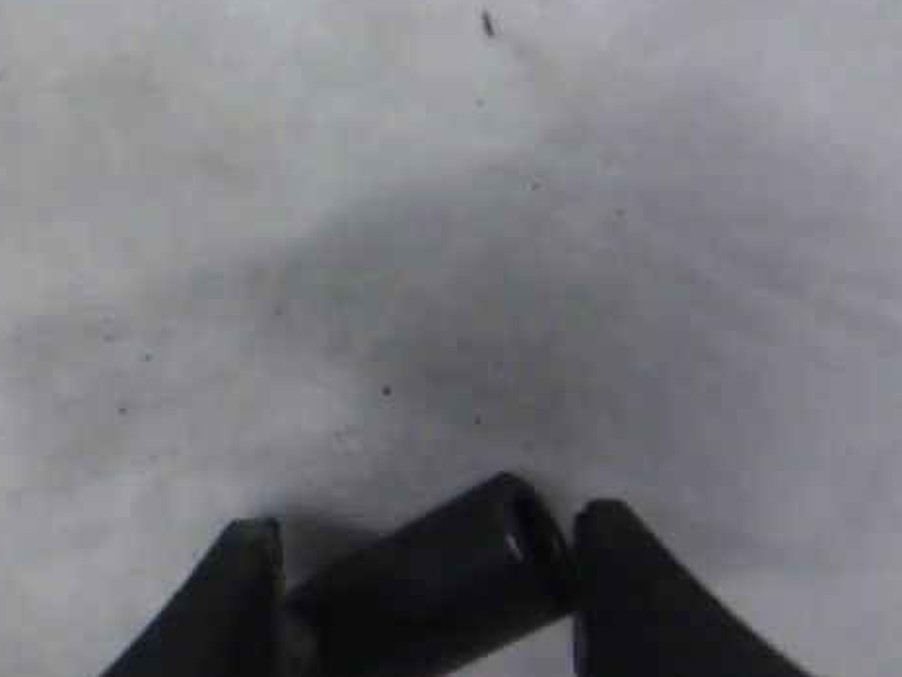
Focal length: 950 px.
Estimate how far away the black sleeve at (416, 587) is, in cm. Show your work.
Physical size ≈ 1.8 cm
Endpoints: (390, 534), (457, 668)
Size in pixels = √((457 - 390)² + (668 - 534)²) = 150 px
Distance from the camera = focal length × physical size / size in pixels = 950 × 1.8 / 150 = 11.4 cm
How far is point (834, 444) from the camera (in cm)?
11.9
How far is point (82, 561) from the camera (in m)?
0.120
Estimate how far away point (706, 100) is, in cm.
10.1
